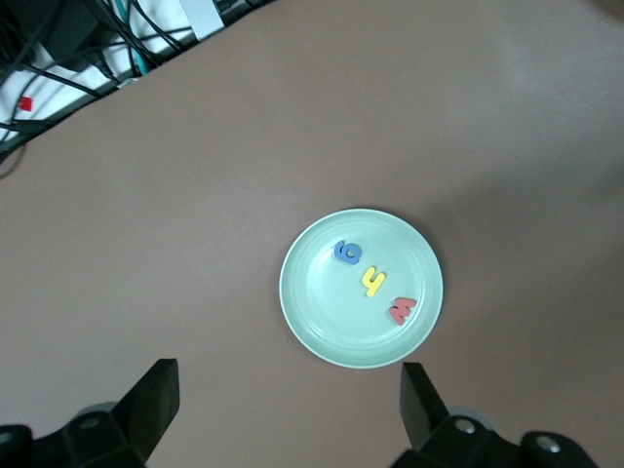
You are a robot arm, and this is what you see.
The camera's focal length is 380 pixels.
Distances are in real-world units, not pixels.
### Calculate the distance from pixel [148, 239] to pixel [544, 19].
Around 56.1 cm, point to point.

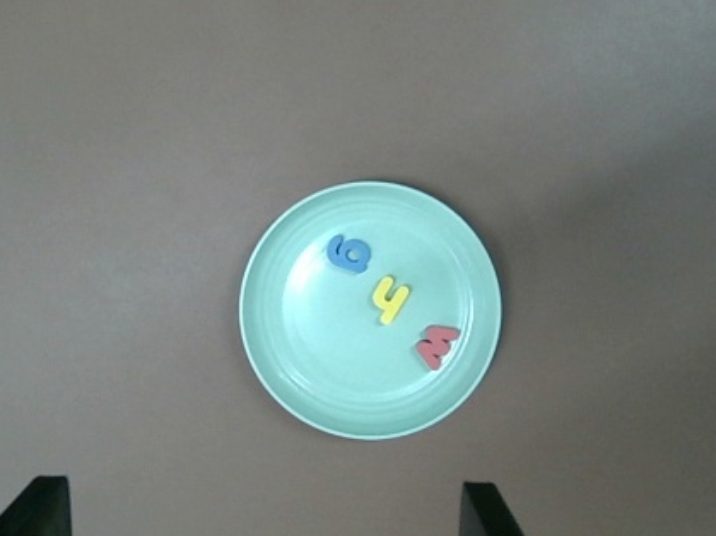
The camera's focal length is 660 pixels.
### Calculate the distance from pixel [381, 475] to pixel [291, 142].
Around 28.0 cm, point to point.

